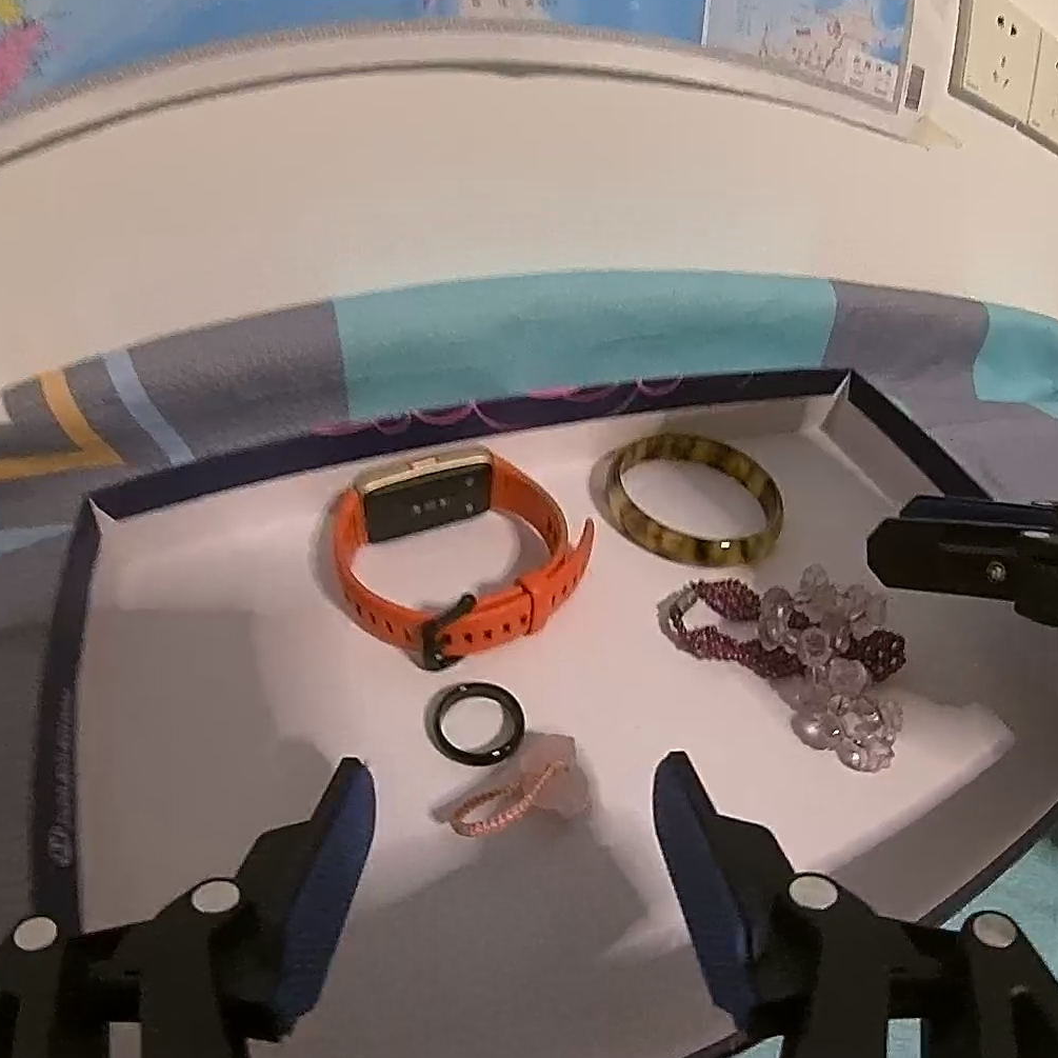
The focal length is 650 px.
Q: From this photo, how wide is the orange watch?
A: 0.067 meters
